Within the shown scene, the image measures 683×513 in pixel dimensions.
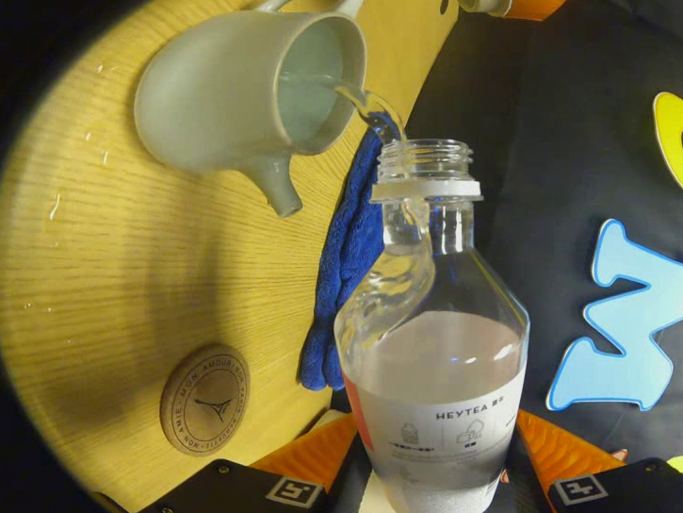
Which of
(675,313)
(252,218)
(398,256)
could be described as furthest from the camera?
(675,313)

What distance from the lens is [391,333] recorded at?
0.252 feet

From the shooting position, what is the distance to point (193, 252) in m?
0.155

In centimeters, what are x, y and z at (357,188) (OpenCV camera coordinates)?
(1.5, -8.5, 32.4)

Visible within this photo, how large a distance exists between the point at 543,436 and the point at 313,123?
0.585 ft

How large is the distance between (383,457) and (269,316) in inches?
6.98

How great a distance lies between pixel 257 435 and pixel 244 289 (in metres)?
0.167

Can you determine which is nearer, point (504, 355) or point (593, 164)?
point (504, 355)

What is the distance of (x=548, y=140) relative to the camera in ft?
1.298

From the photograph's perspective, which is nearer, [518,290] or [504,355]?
[504,355]

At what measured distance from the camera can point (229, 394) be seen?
186 millimetres

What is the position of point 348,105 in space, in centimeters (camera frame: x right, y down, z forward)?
(-0.2, -7.9, 12.4)

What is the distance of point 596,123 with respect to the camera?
361 millimetres

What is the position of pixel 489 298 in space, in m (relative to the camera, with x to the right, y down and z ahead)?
(0.041, 0.013, 0.075)

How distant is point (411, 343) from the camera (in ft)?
0.241

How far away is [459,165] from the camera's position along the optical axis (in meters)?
0.078

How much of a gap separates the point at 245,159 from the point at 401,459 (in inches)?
4.93

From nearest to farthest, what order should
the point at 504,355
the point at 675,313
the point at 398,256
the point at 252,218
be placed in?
the point at 504,355
the point at 398,256
the point at 252,218
the point at 675,313

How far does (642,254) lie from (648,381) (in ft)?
1.035

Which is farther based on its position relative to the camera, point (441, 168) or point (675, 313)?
point (675, 313)

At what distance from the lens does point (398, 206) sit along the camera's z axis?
0.274ft

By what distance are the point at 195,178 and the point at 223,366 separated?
132 mm

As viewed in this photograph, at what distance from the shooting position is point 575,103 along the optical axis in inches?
14.91
